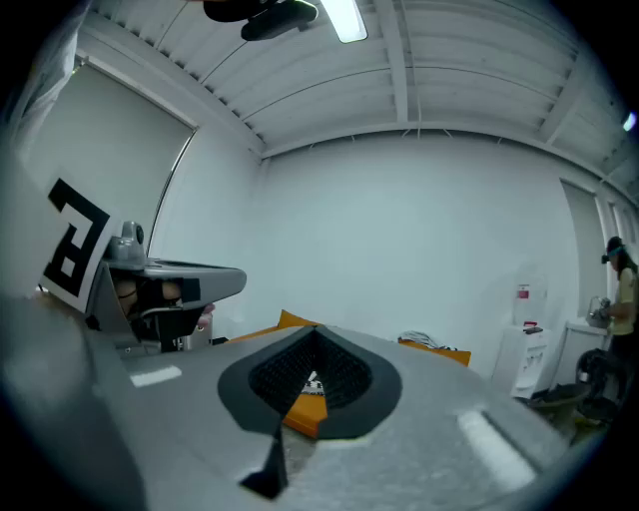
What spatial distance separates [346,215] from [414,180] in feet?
2.333

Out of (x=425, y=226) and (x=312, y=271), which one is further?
(x=312, y=271)

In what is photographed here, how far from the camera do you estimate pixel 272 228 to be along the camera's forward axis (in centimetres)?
168.4

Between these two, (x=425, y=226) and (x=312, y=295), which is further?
(x=312, y=295)

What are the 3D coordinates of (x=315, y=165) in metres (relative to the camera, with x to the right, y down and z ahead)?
(-0.053, -1.031, 1.625)

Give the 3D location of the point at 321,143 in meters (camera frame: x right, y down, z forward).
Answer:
(0.031, -1.385, 1.660)

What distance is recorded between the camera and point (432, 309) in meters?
0.938

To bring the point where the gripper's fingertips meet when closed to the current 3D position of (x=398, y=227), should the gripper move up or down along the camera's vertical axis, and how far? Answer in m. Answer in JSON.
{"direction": "up", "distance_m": 0.267}

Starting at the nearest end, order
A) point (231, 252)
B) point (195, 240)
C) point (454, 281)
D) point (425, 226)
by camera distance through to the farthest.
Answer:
point (454, 281)
point (425, 226)
point (195, 240)
point (231, 252)

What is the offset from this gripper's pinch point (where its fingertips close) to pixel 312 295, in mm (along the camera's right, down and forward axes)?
(-62, 339, 1236)

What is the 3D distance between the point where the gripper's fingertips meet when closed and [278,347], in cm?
3.6

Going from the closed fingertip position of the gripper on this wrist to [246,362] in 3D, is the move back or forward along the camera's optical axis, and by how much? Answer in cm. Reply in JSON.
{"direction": "back", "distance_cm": 4.9}

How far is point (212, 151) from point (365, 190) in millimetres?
1750

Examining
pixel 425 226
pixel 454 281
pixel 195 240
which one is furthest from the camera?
pixel 195 240

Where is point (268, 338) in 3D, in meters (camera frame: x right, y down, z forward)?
(-0.032, 0.053, 0.083)

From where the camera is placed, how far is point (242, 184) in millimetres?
1745

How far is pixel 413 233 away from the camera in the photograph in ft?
3.609

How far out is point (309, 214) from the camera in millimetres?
1520

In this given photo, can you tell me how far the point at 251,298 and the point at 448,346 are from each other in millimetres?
1946

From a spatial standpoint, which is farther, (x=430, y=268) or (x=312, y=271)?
(x=312, y=271)

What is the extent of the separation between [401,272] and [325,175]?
4.068ft

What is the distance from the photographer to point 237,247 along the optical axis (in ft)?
5.739

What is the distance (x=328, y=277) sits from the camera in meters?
1.313

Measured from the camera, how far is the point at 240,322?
1.627 m

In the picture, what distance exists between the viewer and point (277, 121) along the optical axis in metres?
1.476

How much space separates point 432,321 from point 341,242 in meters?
0.983

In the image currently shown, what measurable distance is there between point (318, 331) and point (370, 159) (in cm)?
170.9
